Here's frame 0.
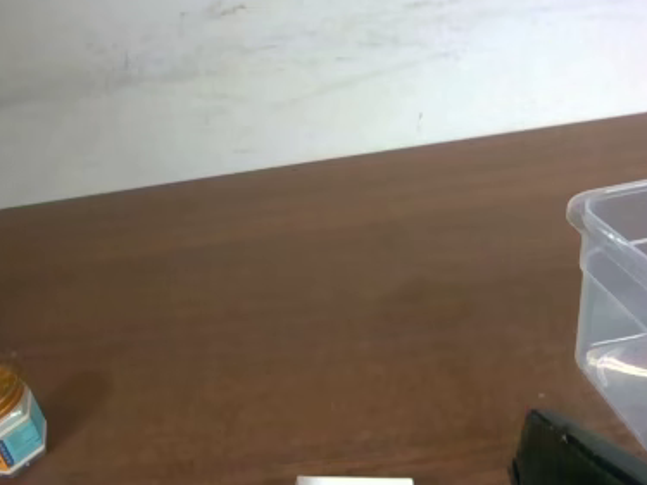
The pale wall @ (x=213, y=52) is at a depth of 555 millimeters.
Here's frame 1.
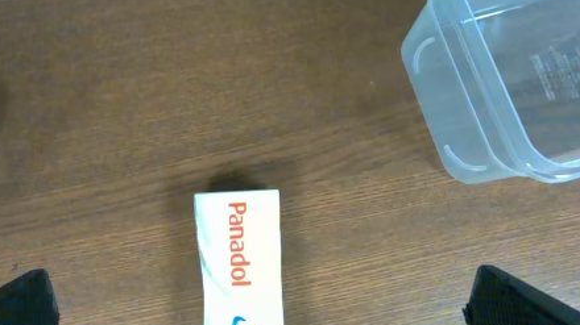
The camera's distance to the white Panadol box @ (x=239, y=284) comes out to 238 millimeters.
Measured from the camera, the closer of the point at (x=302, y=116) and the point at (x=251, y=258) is the point at (x=251, y=258).
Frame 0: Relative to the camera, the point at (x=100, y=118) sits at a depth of 575 millimeters.
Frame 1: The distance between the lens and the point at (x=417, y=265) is 281 millimeters.
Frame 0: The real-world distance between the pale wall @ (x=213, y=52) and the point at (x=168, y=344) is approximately 316 millimeters.
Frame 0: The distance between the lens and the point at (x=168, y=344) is 377 millimeters.
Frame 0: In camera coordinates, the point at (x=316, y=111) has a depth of 599 millimeters.
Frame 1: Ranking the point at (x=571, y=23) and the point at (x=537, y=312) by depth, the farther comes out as the point at (x=571, y=23).
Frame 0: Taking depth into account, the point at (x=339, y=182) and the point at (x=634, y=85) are 323 millimeters apart.
